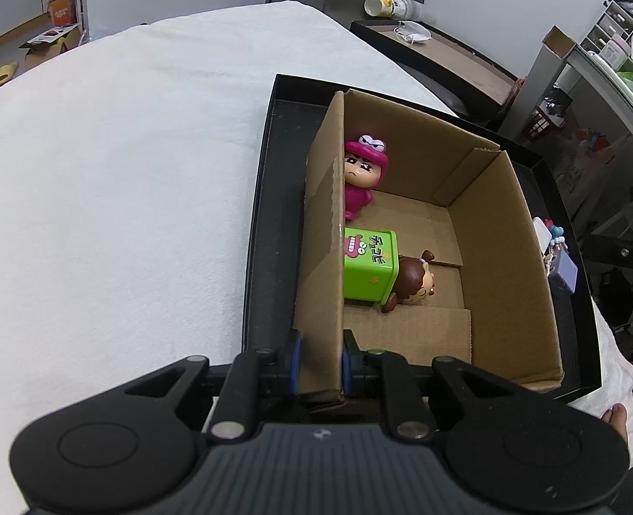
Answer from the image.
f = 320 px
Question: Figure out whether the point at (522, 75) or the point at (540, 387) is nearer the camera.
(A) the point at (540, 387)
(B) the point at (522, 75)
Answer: A

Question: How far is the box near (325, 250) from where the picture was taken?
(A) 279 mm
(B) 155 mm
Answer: B

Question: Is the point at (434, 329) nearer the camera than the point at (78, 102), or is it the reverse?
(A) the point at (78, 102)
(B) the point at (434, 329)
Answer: B

